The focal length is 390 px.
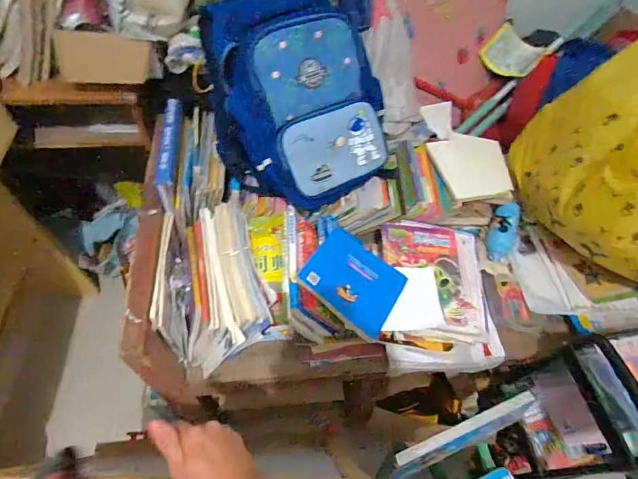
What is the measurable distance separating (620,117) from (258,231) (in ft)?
2.40

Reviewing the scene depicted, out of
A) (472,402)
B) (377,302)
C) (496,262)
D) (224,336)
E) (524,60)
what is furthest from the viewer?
(524,60)

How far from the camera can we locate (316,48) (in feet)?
2.41

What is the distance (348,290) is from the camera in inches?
29.19

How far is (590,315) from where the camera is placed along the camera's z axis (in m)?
0.87

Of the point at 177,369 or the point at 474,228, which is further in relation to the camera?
the point at 474,228

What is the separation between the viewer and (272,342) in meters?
0.83

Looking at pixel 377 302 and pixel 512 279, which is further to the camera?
pixel 512 279

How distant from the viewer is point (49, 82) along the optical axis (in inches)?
34.26

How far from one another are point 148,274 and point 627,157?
88.2 centimetres

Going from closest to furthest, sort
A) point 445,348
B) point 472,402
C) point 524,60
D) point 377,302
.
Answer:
1. point 377,302
2. point 445,348
3. point 472,402
4. point 524,60

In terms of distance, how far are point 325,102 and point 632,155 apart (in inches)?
21.82

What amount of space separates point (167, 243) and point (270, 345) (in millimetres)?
300

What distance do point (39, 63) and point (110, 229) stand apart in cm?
63.7

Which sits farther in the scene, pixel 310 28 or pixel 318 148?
pixel 318 148

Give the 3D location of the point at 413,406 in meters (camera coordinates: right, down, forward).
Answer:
(0.246, 0.435, 1.007)

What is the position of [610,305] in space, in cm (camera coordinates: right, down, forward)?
(70.4, 16.0, 93.1)

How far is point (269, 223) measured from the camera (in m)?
0.84

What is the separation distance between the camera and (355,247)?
0.82 metres

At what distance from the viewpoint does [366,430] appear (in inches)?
36.96

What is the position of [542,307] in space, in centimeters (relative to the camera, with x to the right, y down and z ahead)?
(53.2, 16.1, 91.7)

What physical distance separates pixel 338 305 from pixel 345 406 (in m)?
0.33

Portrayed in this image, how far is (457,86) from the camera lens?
4.062 feet
